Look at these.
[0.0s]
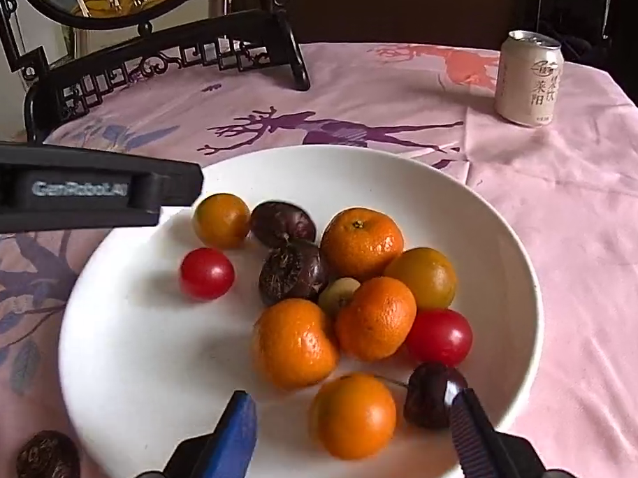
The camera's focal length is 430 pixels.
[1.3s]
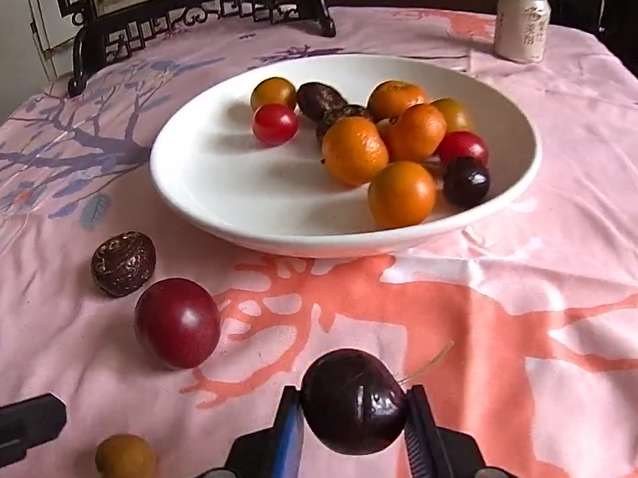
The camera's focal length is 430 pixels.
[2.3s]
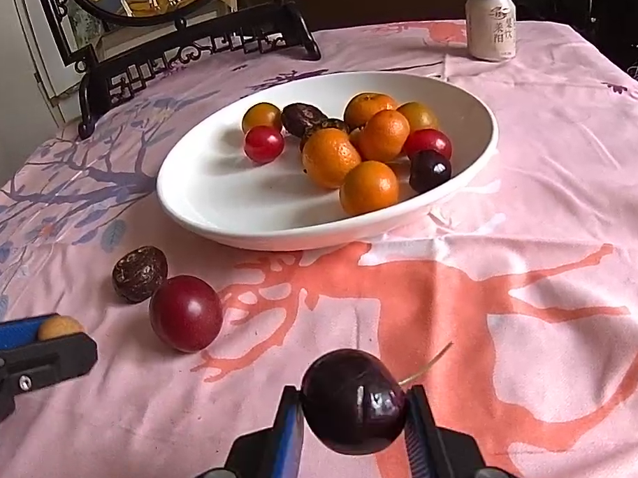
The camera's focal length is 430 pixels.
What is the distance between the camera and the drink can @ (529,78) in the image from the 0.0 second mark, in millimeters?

350

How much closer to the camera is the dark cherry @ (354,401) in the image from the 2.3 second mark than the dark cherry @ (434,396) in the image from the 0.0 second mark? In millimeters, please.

62

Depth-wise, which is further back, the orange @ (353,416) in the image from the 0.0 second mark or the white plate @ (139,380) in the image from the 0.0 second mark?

white plate

